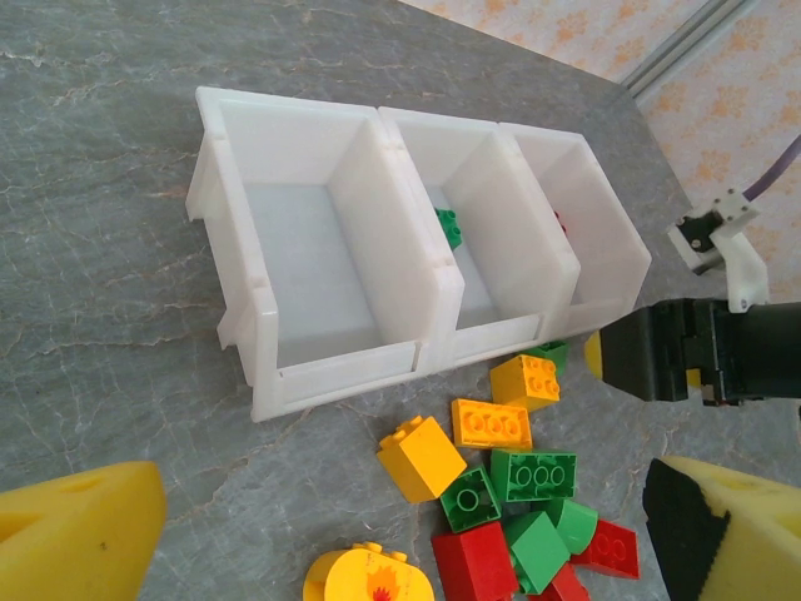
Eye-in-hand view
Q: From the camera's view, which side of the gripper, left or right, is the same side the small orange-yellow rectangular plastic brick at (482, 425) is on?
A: right
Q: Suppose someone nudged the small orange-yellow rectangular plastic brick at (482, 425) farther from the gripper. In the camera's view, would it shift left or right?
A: right
